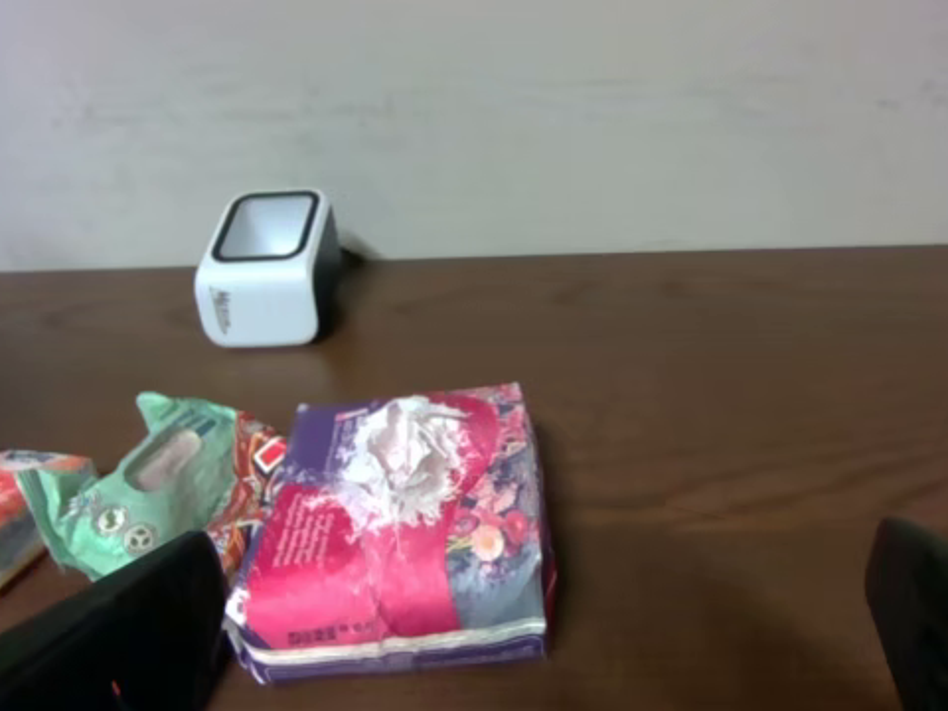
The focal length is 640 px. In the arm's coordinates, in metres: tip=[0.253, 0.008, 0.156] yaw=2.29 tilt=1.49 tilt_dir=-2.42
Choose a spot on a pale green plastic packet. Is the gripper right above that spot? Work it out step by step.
Pale green plastic packet: pixel (107, 516)
Spot straight below the gripper: below the picture
Error right in the picture ~ -0.198 m
Error up in the picture ~ 0.146 m
Picture right, in the arm's axes = (cos(yaw), sin(yaw)) = (cos(2.29), sin(2.29)) = (-0.659, 0.752)
Picture up, in the arm's axes = (-sin(yaw), cos(yaw)) = (-0.752, -0.659)
Move = error right * picture right + error up * picture up = -0.198 * (-0.659, 0.752) + 0.146 * (-0.752, -0.659) = (0.021, -0.245) m
Goal = tip + move = (0.253, 0.008) + (0.021, -0.245) = (0.274, -0.237) m
Distance to move = sqrt(0.021**2 + (-0.245)**2) = 0.246 m
Lined up (within 0.02 m)? 0.246 >= 0.02, so no
